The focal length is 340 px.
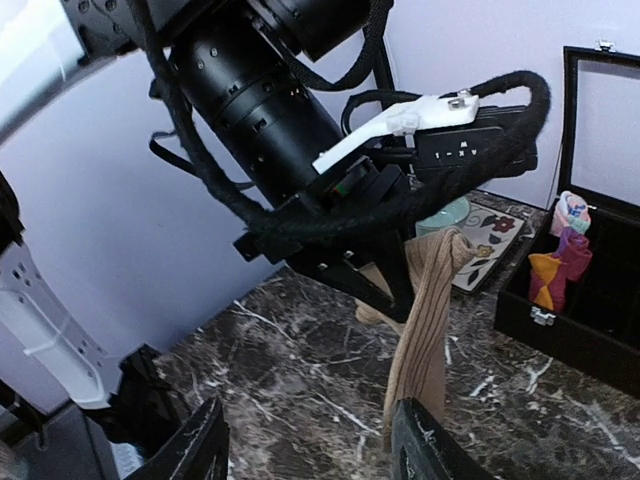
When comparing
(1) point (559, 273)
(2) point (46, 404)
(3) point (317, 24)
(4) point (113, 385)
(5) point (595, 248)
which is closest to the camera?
(3) point (317, 24)

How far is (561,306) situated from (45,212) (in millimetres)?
743

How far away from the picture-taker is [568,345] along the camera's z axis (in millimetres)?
311

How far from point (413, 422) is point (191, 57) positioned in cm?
18.1

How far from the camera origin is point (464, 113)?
0.117m

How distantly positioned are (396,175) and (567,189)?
0.464m

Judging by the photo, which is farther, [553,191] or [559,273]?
[553,191]

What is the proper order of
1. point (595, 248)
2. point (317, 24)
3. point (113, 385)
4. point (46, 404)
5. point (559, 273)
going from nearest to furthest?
point (317, 24) < point (113, 385) < point (559, 273) < point (595, 248) < point (46, 404)

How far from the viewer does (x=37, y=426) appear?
438mm

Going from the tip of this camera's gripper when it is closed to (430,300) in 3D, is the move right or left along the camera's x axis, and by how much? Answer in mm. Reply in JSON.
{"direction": "right", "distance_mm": 53}

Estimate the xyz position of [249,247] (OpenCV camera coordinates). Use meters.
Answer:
(-0.030, 0.003, 0.169)

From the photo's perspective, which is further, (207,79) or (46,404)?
(46,404)

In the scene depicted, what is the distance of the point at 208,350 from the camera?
21.00 inches

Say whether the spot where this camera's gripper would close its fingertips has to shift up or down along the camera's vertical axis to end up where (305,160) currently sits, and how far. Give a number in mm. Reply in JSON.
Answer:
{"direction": "up", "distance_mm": 90}

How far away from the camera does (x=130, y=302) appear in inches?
21.62

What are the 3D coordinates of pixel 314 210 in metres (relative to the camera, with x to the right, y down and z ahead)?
(0.002, -0.012, 0.141)

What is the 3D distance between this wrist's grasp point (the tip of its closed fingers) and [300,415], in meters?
0.351

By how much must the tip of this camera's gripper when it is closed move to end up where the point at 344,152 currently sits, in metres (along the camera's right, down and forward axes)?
(0.015, -0.092, 0.058)

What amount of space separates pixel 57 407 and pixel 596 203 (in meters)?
1.022

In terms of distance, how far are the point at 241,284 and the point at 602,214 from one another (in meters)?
0.671

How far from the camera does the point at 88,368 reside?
290 millimetres

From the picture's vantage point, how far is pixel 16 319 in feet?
0.755

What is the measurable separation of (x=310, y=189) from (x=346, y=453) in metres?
0.335

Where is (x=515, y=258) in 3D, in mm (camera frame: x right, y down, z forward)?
(337, 29, 496)

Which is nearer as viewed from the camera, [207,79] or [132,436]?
[207,79]

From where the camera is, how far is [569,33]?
13.81 inches

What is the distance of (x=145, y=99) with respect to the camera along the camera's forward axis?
1.516ft
